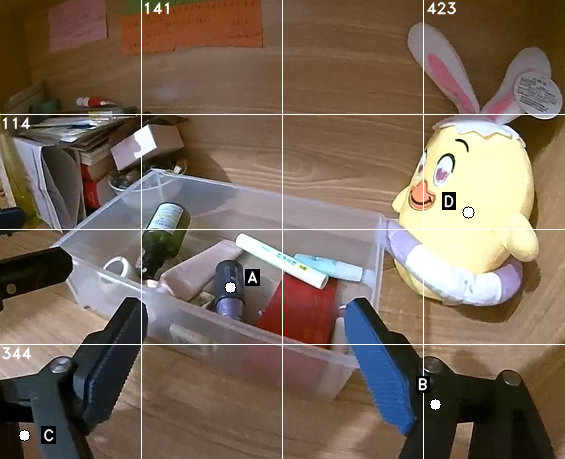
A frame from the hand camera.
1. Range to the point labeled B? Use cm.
5.8 cm
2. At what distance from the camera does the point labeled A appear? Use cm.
25.6 cm
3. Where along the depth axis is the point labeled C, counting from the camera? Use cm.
13.1 cm
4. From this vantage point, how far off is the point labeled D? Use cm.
21.3 cm
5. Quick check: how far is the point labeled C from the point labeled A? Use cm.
22.7 cm
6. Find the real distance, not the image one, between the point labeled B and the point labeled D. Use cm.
19.9 cm
